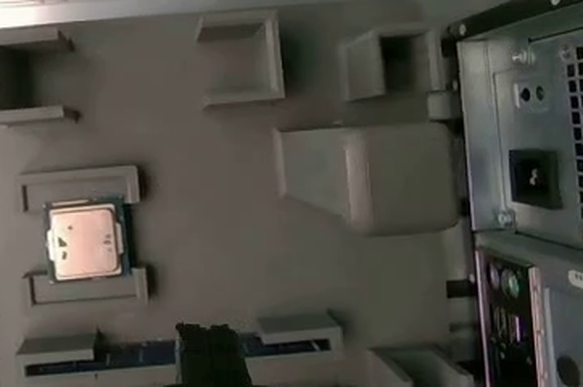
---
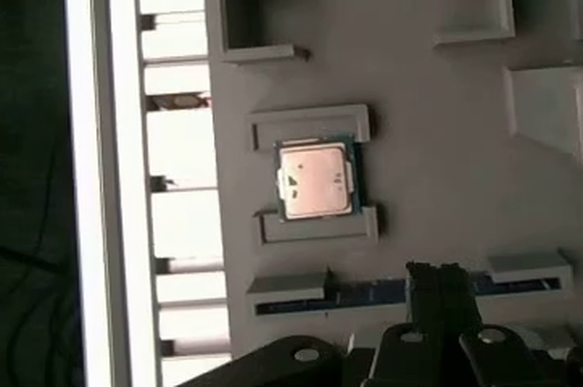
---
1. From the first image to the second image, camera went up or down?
down
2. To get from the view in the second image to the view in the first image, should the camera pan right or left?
right
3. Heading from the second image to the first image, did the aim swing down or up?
up
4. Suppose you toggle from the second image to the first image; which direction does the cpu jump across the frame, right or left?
left
